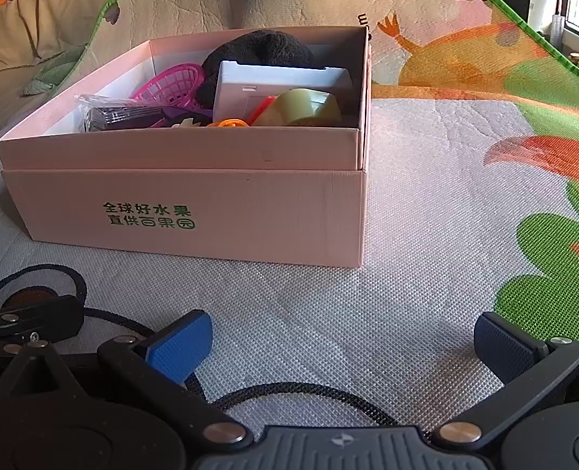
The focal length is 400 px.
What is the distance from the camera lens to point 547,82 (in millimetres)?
392

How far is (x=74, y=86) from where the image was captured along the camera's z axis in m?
0.227

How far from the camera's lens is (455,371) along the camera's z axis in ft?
0.436

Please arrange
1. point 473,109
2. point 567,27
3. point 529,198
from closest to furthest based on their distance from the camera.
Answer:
point 529,198 < point 473,109 < point 567,27

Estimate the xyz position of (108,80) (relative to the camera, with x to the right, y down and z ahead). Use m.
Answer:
(-0.139, -0.113, 0.264)

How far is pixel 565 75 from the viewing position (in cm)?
38.8

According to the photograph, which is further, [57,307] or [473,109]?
[473,109]

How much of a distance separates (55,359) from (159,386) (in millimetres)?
28

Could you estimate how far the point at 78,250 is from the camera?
205 mm

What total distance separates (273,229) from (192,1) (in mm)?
628

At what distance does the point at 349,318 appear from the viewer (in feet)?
0.521

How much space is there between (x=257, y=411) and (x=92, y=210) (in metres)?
0.126

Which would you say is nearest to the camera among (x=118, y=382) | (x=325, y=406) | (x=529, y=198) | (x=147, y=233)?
(x=118, y=382)

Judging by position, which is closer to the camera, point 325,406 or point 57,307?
point 325,406

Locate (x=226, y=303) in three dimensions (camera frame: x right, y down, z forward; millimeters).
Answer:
(-27, 30, 171)

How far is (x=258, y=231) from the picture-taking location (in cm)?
17.4

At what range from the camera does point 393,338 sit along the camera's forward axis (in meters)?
0.149

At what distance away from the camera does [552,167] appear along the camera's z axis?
0.230m

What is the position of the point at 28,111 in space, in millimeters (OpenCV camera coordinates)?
(-569, -252, 695)

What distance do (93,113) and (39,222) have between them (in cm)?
7.9

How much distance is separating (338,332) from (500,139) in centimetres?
20.7

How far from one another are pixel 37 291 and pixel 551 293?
25.6 cm
